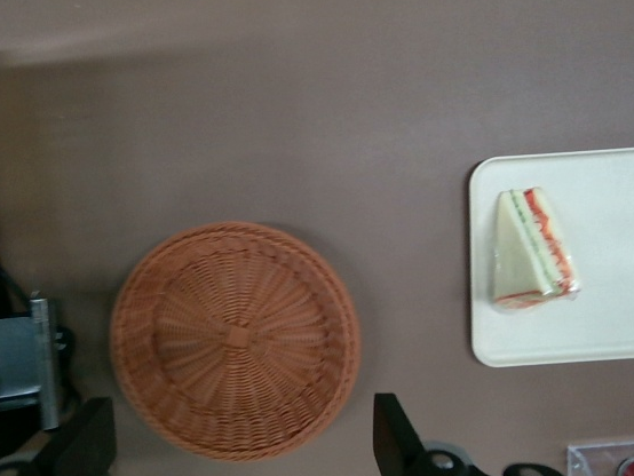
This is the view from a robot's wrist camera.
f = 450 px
- depth at pixel (274, 126) (cm): 54.5
- pixel (15, 288) z distance from camera (cm): 55.1
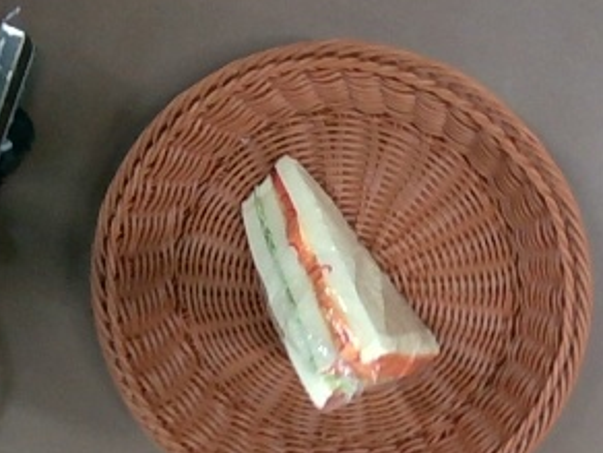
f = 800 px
- depth at pixel (273, 298) (cm): 44.0
- pixel (542, 385) z distance from camera (cm): 45.8
